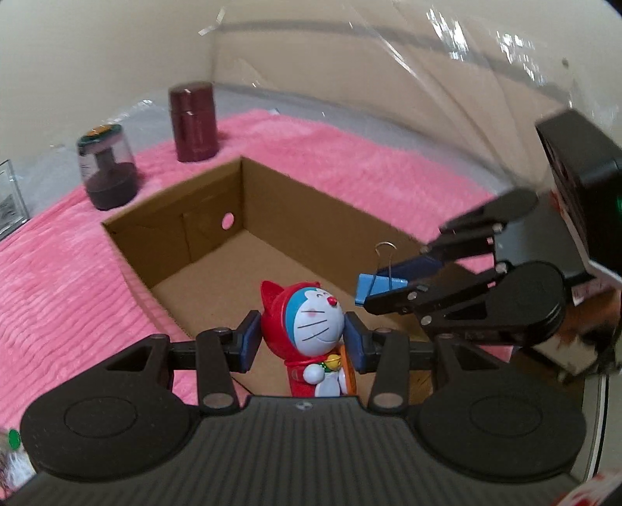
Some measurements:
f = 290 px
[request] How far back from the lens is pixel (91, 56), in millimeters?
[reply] 776 mm.
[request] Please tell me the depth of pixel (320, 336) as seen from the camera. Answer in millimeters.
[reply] 129 mm.
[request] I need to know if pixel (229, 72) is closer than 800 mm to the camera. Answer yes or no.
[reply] No.
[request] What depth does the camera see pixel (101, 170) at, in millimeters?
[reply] 463 mm.
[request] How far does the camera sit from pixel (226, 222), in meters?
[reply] 0.43 m.
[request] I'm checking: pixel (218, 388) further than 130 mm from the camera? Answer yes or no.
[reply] No.
